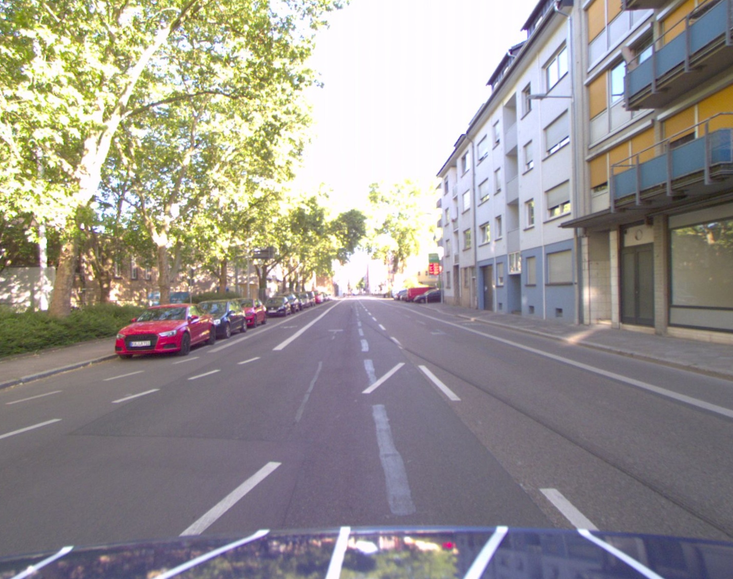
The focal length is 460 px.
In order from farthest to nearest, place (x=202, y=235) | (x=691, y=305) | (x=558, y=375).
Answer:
1. (x=202, y=235)
2. (x=691, y=305)
3. (x=558, y=375)

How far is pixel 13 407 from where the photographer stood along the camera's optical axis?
7.50 meters

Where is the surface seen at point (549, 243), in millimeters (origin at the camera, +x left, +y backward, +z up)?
(-7986, -20772, 1990)

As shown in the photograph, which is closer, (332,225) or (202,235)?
(202,235)

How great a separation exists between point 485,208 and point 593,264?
1419cm

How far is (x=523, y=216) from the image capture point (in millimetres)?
23847

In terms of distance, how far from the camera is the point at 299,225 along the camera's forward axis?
110 ft

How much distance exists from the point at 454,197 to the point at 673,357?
31264 mm

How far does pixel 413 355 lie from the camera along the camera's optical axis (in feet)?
38.8

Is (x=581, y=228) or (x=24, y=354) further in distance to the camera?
(x=581, y=228)

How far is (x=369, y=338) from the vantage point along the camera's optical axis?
16.2 metres

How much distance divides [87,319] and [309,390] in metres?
11.3

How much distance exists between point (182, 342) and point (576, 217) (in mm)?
14420

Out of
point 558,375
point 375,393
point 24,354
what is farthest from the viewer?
point 24,354

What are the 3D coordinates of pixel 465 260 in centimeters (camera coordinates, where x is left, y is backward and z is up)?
(-760, -3643, 221)

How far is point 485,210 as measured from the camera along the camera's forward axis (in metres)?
30.7

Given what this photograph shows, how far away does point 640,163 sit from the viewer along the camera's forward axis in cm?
1192

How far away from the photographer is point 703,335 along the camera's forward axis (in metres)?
12.0

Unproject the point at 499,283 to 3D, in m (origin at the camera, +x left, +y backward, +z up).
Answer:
(-7.97, -28.40, 0.38)

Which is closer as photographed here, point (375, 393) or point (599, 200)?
point (375, 393)

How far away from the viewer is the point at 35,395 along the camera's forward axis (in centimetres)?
843

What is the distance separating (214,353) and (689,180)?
1251cm

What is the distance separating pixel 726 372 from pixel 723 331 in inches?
122
